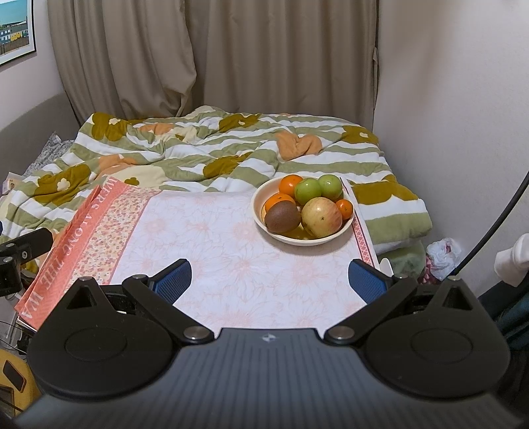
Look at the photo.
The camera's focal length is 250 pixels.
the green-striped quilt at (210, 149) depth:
112.0 centimeters
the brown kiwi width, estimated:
5.9 centimeters
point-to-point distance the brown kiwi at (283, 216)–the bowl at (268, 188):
13.6 centimeters
